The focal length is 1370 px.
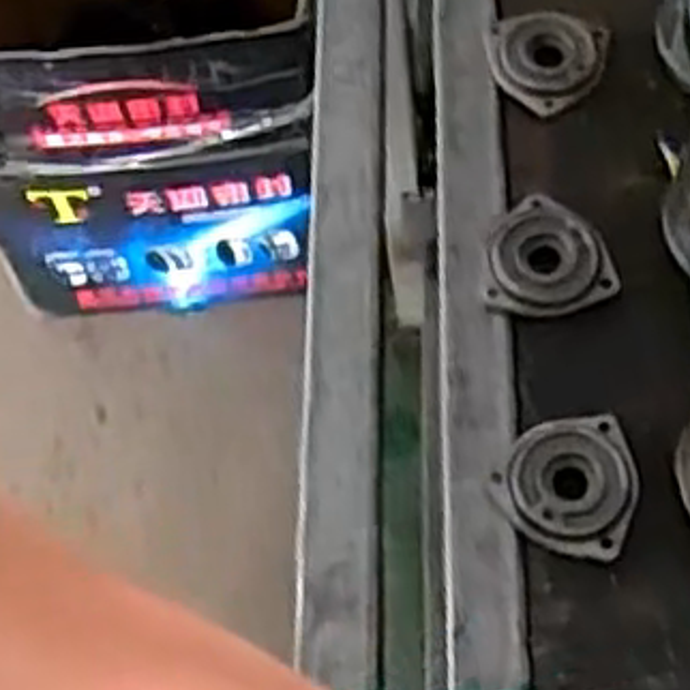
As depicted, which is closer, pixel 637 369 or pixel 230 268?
pixel 637 369

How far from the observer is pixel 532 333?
67.3 cm

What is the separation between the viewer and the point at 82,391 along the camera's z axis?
1.63 m

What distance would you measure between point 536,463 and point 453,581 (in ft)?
0.21

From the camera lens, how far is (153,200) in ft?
4.56

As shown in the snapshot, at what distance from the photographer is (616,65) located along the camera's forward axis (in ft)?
2.46

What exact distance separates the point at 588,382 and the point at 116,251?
0.89 metres

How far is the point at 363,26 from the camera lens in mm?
765

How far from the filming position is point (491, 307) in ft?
2.21

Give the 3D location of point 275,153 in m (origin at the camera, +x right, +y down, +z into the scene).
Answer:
(-0.066, -0.186, 1.335)

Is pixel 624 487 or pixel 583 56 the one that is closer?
pixel 624 487

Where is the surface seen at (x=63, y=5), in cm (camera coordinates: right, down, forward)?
(-33.2, -40.5, 165.4)

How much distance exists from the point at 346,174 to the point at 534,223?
10.1 cm

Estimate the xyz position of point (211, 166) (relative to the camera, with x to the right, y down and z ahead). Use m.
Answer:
(-0.129, -0.175, 1.348)

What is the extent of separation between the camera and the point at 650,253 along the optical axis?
69.1 centimetres

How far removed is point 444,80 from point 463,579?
0.29 metres

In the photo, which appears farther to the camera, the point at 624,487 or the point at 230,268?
the point at 230,268

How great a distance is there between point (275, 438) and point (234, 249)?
232 mm

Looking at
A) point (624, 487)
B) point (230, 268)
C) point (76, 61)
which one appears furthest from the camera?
point (230, 268)

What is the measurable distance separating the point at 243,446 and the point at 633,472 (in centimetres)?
100.9

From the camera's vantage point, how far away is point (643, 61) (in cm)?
75.8

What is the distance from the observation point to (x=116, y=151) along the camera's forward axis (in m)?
1.32

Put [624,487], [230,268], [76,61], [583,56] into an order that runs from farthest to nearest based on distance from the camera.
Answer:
[230,268] → [76,61] → [583,56] → [624,487]
